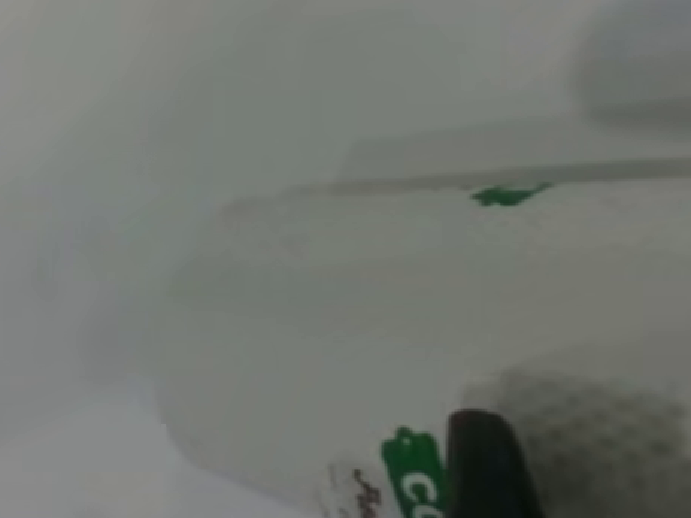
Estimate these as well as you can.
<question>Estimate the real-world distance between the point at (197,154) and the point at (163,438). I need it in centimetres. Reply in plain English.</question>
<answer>I'd say 7.8 centimetres.</answer>
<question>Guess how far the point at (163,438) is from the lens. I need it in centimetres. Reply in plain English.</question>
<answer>Close to 24.9 centimetres.</answer>
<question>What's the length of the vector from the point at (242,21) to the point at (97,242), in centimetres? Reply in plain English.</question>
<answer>Roughly 7.4 centimetres.</answer>
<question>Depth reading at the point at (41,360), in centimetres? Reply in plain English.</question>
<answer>The point at (41,360) sits about 26.2 centimetres away.</answer>
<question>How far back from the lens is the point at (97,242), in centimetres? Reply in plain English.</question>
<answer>The depth is 25.0 centimetres.</answer>
